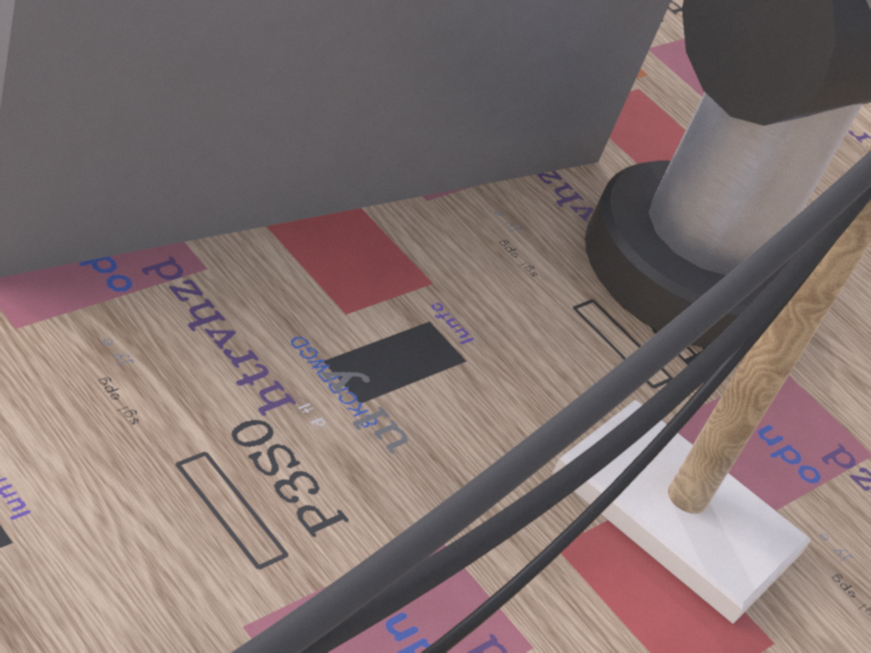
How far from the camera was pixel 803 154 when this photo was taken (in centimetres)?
85.5

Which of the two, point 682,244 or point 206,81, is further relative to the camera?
point 682,244

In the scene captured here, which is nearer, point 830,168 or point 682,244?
point 682,244

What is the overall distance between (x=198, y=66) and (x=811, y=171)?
1.072 feet

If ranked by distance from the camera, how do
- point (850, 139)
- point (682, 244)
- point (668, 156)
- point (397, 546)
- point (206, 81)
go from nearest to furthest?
point (397, 546)
point (206, 81)
point (682, 244)
point (668, 156)
point (850, 139)

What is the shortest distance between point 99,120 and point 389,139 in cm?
18.2

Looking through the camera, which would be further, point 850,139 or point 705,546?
point 850,139

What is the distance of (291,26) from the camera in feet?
2.577

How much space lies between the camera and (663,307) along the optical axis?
90.0 centimetres

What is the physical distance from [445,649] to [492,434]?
0.239 m

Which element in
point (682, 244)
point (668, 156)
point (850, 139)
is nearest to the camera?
point (682, 244)

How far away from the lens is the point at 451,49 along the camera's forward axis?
862 mm

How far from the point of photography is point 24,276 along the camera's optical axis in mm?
804

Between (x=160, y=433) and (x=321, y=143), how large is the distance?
189mm

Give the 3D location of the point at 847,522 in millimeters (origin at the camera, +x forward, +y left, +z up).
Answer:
(848, -212, -101)

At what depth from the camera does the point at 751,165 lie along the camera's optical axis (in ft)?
2.826

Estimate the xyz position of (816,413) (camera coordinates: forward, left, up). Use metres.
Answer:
(0.903, -0.210, -0.048)

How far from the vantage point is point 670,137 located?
41.74 inches

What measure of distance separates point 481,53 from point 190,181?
0.568ft

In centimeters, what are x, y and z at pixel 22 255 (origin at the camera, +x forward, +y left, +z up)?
(79.7, 20.0, 3.4)

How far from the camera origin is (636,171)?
95.8cm

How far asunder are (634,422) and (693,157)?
313mm

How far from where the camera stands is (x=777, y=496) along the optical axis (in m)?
0.847
